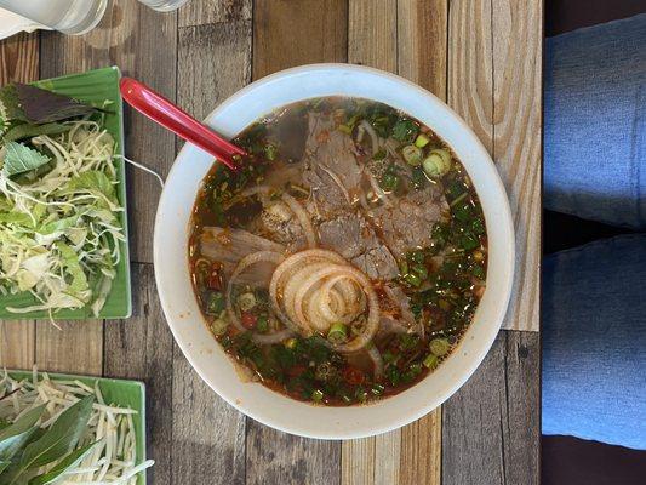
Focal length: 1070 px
1. Estimate the camera's range to the sliced beef at (330, 166). Use centimetres. Round it. Digits only.
66
2. how wide would u say the sliced beef at (330, 166) is
Use centimetres. Round it. Digits only.
3
3. Would a ruler show the white ceramic bowl at (187, 301) as wider than 35 cm? (yes/no)
No
4. Find the true width of the bowl of soup at (336, 254). Use centimetres. Round it. Digits only.
22
